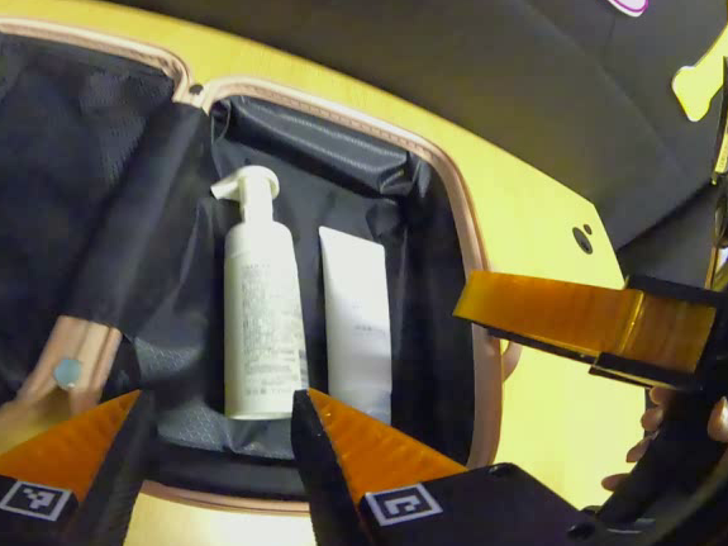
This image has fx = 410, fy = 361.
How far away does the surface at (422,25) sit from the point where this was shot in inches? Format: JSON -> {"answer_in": 14.5}
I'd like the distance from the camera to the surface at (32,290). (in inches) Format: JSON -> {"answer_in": 5.8}
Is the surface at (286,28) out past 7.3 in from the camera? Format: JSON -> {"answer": true}
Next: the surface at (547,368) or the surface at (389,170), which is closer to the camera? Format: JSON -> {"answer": "surface at (389,170)"}
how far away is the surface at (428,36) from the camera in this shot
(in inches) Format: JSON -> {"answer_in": 15.0}
